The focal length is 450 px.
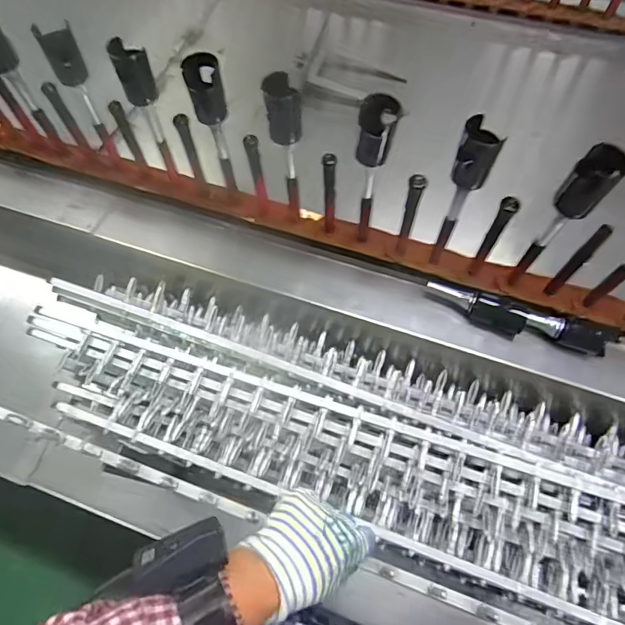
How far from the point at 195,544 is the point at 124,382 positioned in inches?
14.82

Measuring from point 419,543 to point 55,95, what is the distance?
31.04 inches

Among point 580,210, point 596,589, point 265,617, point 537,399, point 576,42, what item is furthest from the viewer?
point 576,42

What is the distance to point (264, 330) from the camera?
68.6cm

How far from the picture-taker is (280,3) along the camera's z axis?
95.4cm

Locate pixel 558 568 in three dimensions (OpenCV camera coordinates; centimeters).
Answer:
(30.5, 31.8, 56.0)

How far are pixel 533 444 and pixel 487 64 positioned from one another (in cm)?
78.8

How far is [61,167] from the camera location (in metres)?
0.731

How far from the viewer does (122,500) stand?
749 millimetres

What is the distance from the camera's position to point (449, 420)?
0.601m

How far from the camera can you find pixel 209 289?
76.4 cm

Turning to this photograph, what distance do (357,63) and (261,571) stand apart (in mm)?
1071

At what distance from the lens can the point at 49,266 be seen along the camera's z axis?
972mm

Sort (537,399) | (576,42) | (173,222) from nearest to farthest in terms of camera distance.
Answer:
(537,399) < (173,222) < (576,42)

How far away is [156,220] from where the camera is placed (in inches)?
30.80

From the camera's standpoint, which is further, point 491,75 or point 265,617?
point 491,75

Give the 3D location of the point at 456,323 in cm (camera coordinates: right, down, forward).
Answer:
(20.5, 1.5, 64.3)

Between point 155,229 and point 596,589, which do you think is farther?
point 155,229

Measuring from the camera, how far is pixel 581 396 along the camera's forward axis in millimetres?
642

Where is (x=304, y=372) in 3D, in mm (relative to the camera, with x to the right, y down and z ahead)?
(-11, 85, 645)

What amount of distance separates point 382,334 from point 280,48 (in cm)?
63.5

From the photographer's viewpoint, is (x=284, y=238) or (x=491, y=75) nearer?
(x=284, y=238)

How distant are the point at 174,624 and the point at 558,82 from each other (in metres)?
1.110
